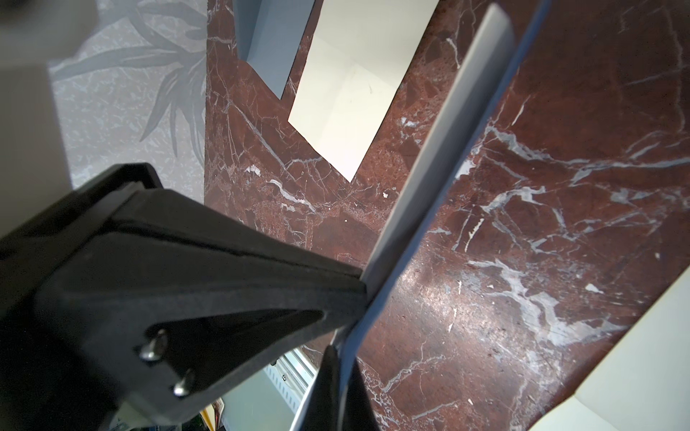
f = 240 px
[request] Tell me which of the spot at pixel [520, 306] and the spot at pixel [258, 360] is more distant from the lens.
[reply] The spot at pixel [520, 306]
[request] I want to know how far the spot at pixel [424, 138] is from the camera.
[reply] 23.1 cm
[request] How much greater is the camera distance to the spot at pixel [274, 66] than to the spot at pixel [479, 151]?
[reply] 15.8 cm
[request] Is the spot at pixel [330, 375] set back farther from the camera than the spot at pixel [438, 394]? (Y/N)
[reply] N
